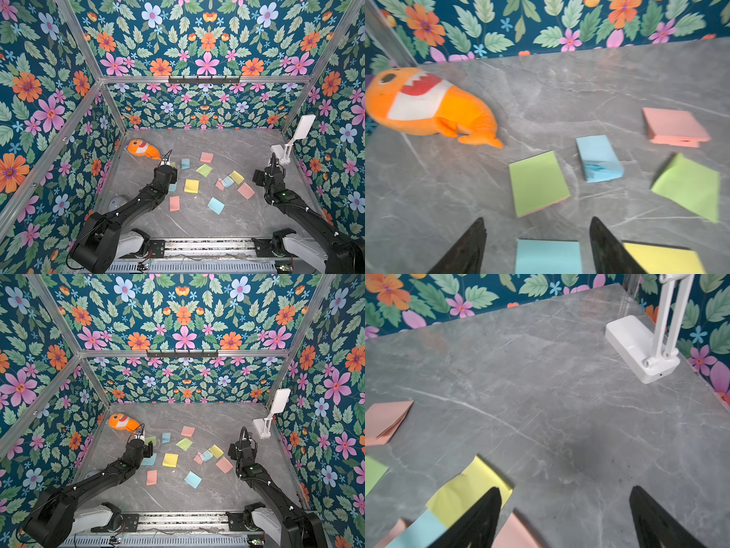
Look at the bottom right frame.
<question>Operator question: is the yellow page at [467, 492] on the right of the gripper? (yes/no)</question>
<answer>no</answer>
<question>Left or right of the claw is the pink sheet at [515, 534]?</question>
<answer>left</answer>
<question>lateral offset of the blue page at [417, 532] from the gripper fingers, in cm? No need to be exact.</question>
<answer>left by 17 cm</answer>
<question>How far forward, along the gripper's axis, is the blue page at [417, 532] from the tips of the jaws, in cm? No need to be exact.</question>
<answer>4 cm</answer>
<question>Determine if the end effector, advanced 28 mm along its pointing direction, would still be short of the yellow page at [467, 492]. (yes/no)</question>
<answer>yes</answer>
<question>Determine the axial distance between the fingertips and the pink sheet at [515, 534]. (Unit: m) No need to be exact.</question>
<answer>0.04 m</answer>
